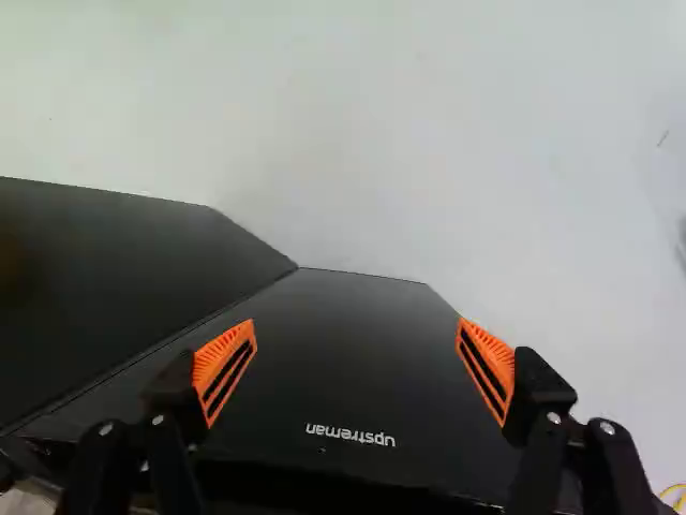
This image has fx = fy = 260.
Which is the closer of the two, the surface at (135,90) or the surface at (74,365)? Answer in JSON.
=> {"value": "surface at (74,365)"}
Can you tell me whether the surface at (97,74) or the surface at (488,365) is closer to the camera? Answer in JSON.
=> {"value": "surface at (488,365)"}
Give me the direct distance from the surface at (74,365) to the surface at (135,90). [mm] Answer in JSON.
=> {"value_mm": 1103}
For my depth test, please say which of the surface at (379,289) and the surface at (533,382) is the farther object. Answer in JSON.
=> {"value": "surface at (379,289)"}
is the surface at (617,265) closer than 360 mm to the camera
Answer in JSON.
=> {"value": false}
